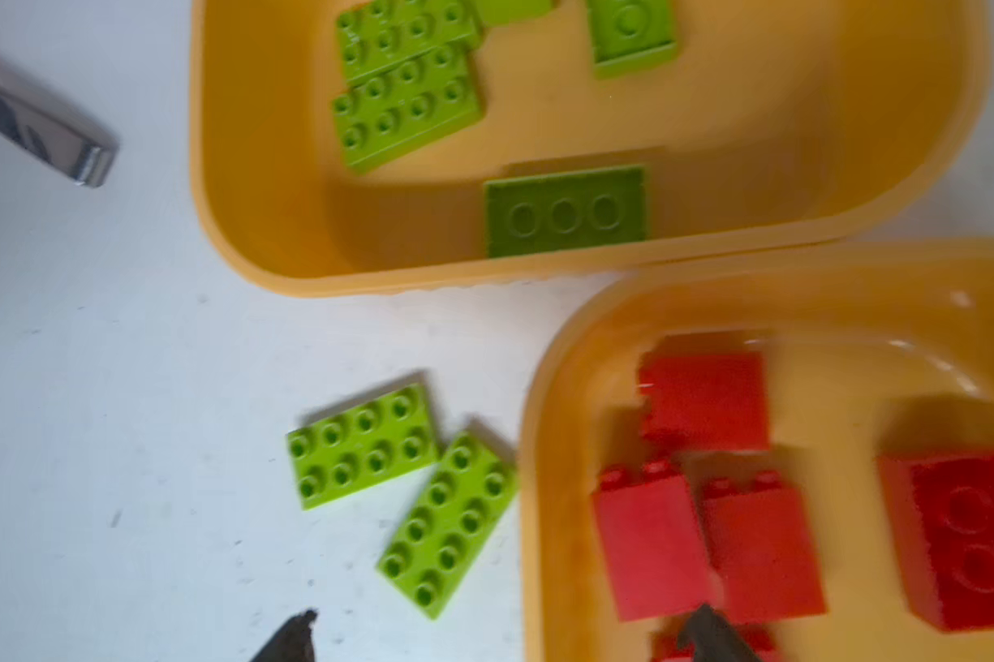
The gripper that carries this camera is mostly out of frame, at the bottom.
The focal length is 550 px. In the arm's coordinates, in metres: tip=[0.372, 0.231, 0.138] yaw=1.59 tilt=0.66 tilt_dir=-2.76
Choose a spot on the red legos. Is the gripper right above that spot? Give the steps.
Red legos: at (648, 543)
Spot straight below the gripper: (573, 535)
Gap right in the image ≈ 0.023 m
Gap up in the image ≈ -0.002 m
Image right, in the arm's axes = (cos(yaw), sin(yaw)) = (cos(1.59), sin(1.59)) = (-0.019, 1.000)
Image up, in the arm's axes = (-sin(yaw), cos(yaw)) = (-1.000, -0.019)
Move = gap right × image right + gap up × image up = 0.023 × (-0.019, 1.000) + (-0.002) × (-1.000, -0.019) = (0.002, 0.023) m
New position = tip + move = (0.372, 0.231) + (0.002, 0.023) = (0.374, 0.254) m
Distance to move = √(0.002² + 0.023²) = 0.023 m
Lined up (within 0.02 m)? 0.023 ≥ 0.02, so no
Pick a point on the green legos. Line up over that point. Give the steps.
Green legos: at (405, 105)
Spot straight below the gripper: (573, 535)
Gap right in the image ≈ -0.072 m
Gap up in the image ≈ 0.160 m
Image right, in the arm's axes = (cos(yaw), sin(yaw)) = (cos(1.59), sin(1.59)) = (-0.019, 1.000)
Image up, in the arm's axes = (-sin(yaw), cos(yaw)) = (-1.000, -0.019)
Move = gap right × image right + gap up × image up = -0.072 × (-0.019, 1.000) + 0.160 × (-1.000, -0.019) = (-0.159, -0.075) m
New position = tip + move = (0.372, 0.231) + (-0.159, -0.075) = (0.213, 0.156) m
Distance to move = √((-0.159)² + (-0.075)²) = 0.176 m
Already lined up (within 0.02 m)? 0.176 ≥ 0.02, so no
